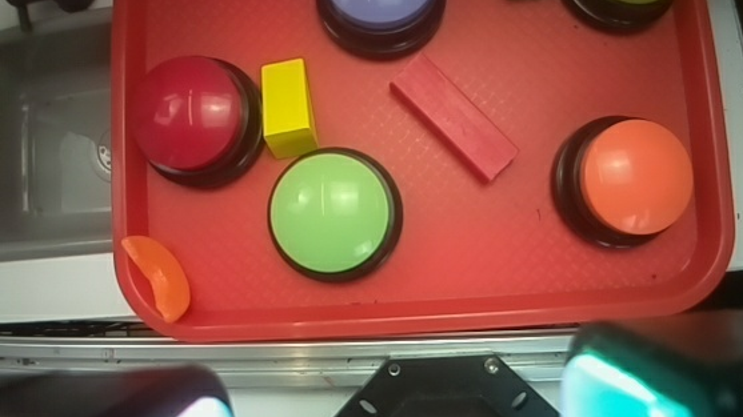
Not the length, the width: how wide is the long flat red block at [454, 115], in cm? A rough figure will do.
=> ~3 cm.
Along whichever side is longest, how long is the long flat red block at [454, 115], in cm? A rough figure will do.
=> ~9 cm.
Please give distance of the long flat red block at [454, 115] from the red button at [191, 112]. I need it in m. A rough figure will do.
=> ~0.16 m.
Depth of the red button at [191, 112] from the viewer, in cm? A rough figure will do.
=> ~26 cm.
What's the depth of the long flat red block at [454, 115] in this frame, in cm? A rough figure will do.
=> ~28 cm.
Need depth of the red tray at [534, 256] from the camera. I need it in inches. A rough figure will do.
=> ~11 in.
